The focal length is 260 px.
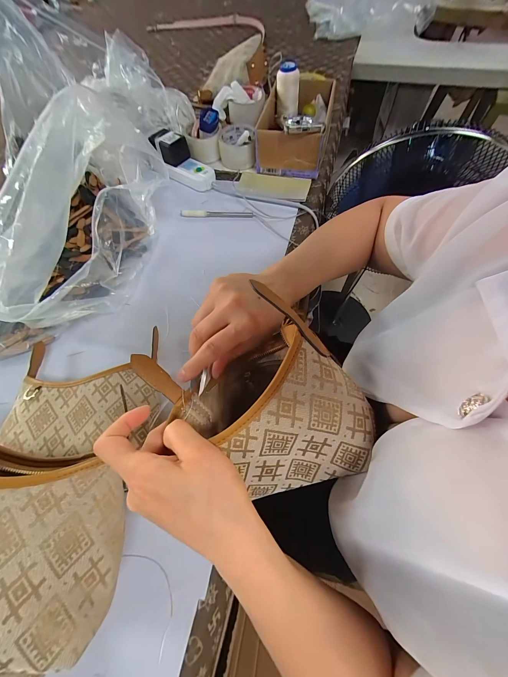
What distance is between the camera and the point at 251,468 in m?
0.230

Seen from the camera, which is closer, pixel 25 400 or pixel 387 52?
pixel 25 400

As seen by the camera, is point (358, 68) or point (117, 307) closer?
point (117, 307)

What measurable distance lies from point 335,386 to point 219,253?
1.178 ft

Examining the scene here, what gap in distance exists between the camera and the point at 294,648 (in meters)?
0.184

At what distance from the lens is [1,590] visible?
0.616ft

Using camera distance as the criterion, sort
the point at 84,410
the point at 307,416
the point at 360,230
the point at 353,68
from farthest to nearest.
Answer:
1. the point at 353,68
2. the point at 360,230
3. the point at 84,410
4. the point at 307,416

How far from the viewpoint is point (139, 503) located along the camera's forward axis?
0.586ft

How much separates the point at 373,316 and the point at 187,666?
4.148ft

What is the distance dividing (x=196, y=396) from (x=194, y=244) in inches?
13.48

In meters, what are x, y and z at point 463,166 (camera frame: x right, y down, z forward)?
(0.398, -0.327, 0.494)

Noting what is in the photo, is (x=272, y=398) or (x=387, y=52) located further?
(x=387, y=52)

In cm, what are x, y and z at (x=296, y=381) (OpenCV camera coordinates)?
(3.5, 3.5, 21.6)

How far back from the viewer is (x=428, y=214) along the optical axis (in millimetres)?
285

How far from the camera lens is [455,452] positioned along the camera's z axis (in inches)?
6.85

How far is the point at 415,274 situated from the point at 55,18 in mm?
803

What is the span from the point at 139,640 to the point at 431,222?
538 millimetres

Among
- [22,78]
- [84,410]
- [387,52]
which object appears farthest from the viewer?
[387,52]

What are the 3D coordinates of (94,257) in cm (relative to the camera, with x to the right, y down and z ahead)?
(-25.6, -13.0, 41.8)

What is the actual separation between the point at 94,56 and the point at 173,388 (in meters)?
0.748

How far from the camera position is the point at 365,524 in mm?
215

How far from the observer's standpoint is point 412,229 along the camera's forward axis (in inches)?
11.75

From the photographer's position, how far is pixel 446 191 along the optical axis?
0.286 meters
